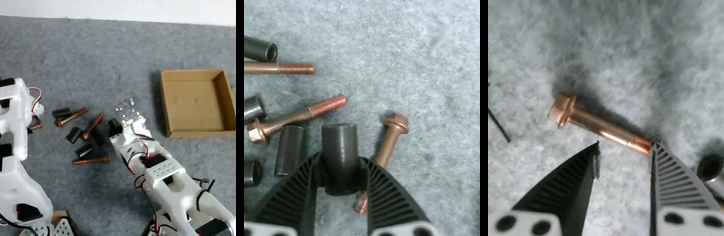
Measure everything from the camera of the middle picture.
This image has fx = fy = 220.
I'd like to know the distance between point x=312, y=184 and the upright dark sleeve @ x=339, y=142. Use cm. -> Best guess: 2.5cm.
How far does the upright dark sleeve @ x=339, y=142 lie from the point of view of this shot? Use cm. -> The depth is 11.6cm.
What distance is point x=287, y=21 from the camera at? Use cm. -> Roughly 20.3cm.
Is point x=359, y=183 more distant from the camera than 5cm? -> Yes
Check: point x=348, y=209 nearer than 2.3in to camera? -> No
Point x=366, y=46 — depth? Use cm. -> About 20.0cm.
